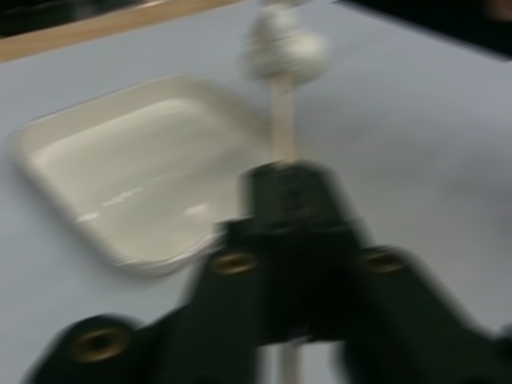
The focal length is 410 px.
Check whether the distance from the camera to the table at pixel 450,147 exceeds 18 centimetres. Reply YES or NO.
YES

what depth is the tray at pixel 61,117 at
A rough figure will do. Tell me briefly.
The camera is 27 centimetres from the tray at pixel 61,117.

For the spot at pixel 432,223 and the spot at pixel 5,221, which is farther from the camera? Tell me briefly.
The spot at pixel 432,223 is the more distant one.

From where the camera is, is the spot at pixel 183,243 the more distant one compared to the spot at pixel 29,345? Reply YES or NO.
YES

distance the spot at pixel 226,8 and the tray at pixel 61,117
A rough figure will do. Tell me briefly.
They're about 30 centimetres apart.

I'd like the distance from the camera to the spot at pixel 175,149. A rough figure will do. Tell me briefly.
28 centimetres.

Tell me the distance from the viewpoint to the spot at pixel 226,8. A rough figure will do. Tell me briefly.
Maybe 50 centimetres.

